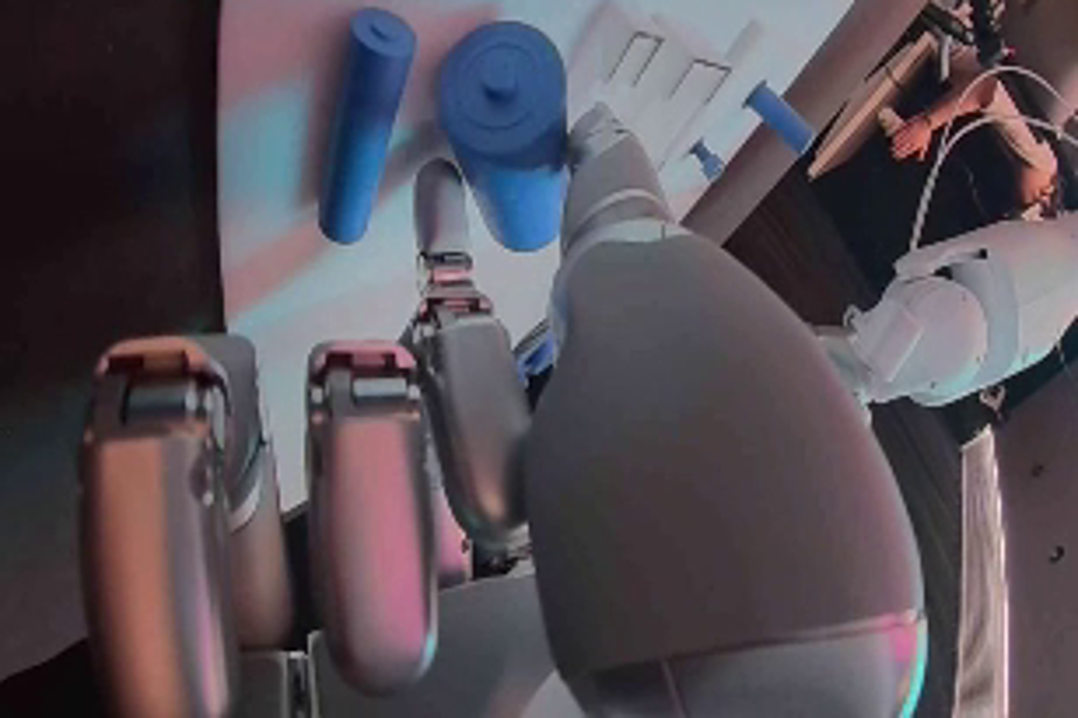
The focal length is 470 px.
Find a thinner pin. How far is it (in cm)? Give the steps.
Pixel: (358, 120)
Edge pixels: (336, 243), (388, 10)
Apparent size = sqrt((388 - 336)^2 + (243 - 10)^2) = 239 px
Actual size: about 4.9 cm
Depth = focal length * actual size / apparent size = 470 * 4.9 / 239 = 9.6 cm
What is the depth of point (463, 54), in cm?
10.9
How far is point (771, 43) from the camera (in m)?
0.23
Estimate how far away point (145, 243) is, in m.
0.09
